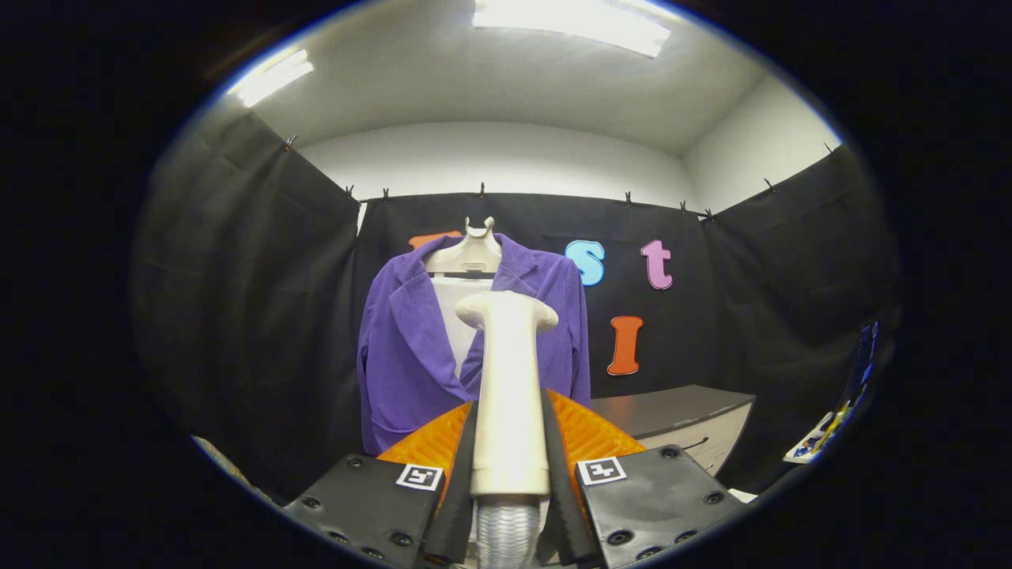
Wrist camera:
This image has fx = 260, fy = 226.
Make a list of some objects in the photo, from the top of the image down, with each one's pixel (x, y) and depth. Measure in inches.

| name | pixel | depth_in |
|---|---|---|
| white clothes hanger | [478, 252] | 20.6 |
| blue letter s | [587, 256] | 48.6 |
| black curtain | [677, 341] | 44.3 |
| orange letter i | [624, 363] | 44.3 |
| purple jacket | [407, 379] | 16.2 |

